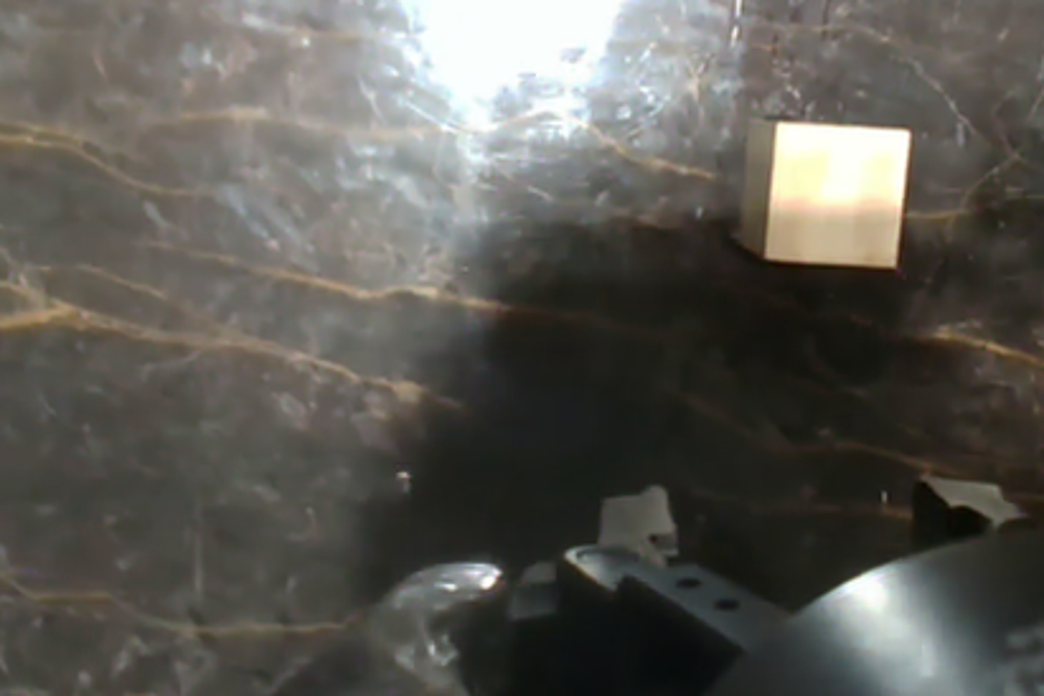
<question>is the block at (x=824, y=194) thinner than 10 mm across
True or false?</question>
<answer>False.</answer>
